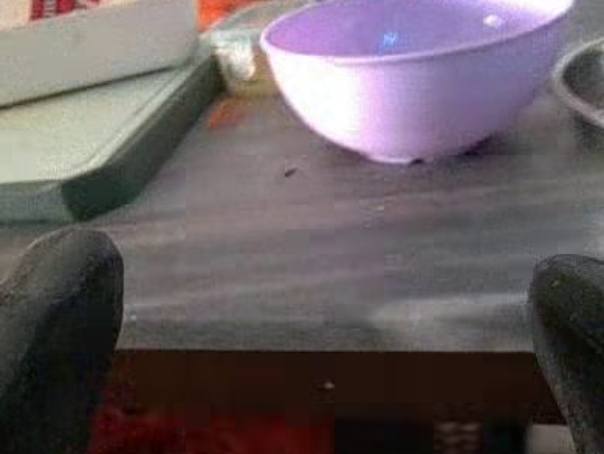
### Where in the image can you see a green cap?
This photo doesn't show any green cap.

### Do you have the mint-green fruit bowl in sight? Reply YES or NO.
NO

